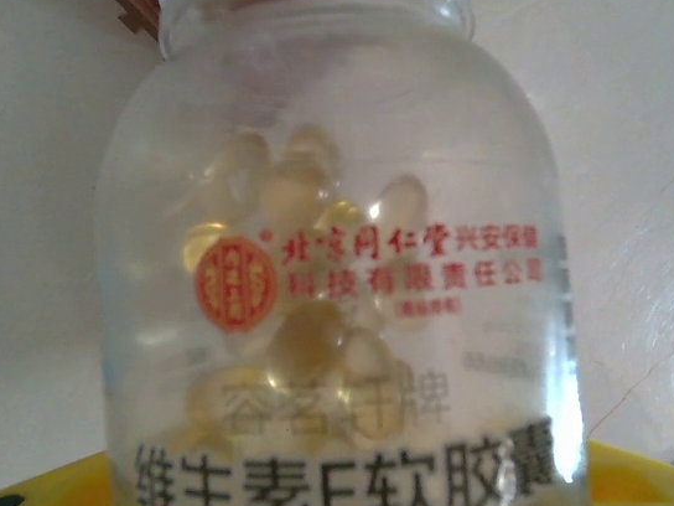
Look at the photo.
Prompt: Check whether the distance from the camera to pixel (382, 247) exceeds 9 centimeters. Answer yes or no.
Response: no

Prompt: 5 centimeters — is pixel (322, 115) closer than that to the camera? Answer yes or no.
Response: no

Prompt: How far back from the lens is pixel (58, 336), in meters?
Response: It's roughly 0.107 meters from the lens.

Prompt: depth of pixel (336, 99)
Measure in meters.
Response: Its depth is about 0.062 meters.

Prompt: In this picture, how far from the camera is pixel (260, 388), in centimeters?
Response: It's about 5.3 centimeters away.

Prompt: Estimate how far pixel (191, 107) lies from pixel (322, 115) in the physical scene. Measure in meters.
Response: About 0.018 meters.

